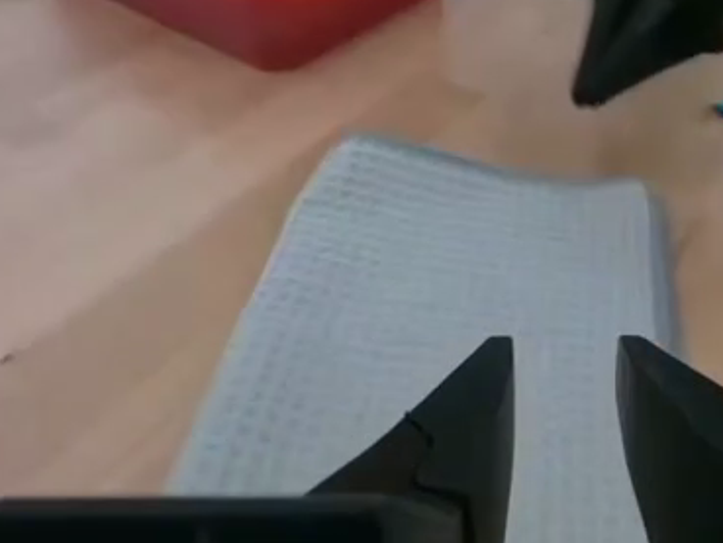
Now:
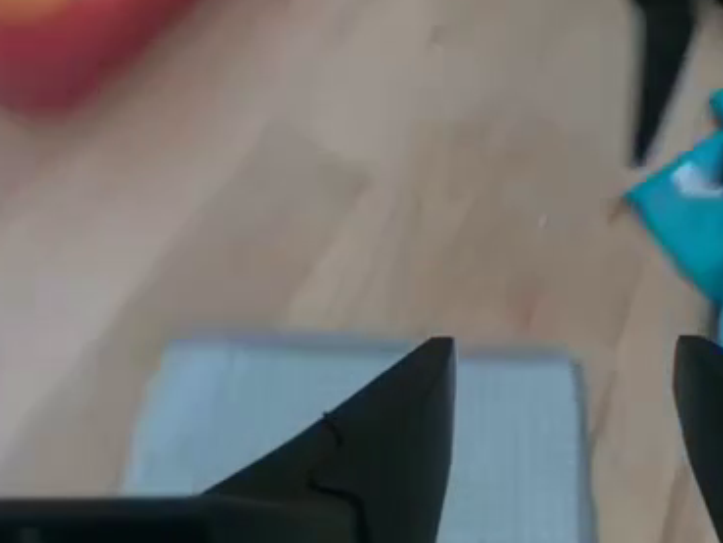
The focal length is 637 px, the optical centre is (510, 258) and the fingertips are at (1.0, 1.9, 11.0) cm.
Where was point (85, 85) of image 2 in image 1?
[303, 55]
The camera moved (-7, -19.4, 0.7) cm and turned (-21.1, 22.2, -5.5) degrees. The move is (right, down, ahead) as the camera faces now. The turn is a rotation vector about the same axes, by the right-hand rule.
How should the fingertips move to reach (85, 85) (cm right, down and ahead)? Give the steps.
Match in image 1: (303, 55)
Lens distortion: small
Corrected for the turn = (303, 55) rotated by (21.1, -22.2, 5.5) degrees = (-97, -422)
Disparity in y = -422 − 85 = -507 px
Pixels from centre = -422 − 258 = -680 px
Depth = (focal length × move down − pixels from centre × move ahead) ÷ disparity = (637 × (-19.4) − (-680) × 0.7) ÷ (-507) = (-12357.8 − (-476)) ÷ (-507) = -11881.8 ÷ (-507) = 23.4 cm
Right of the camera ≈ -15.8 cm
Down from the camera ≈ -6.5 cm
Offset = (right, down, depth) − fingertips = (-15.8, -6.5, 23.4) − (1.0, 1.9, 11.0) = (-16.8, -8.4, 12.4) cm
Would closing now pinch that exact spot? no
